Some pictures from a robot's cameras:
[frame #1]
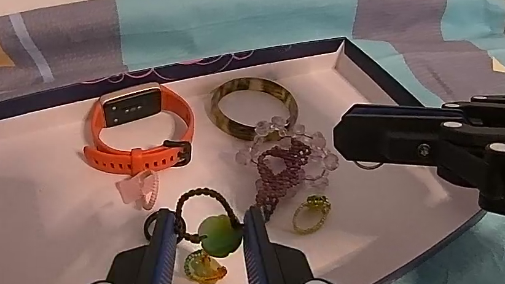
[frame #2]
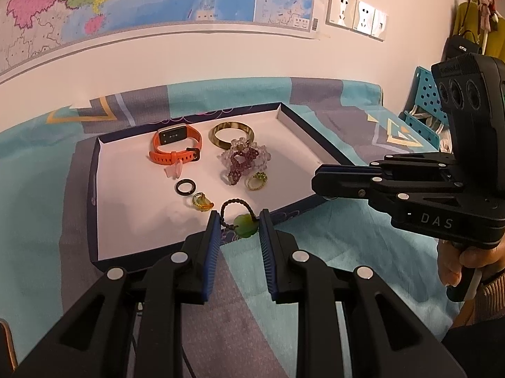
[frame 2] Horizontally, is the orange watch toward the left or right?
Left
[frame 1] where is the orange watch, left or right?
Left
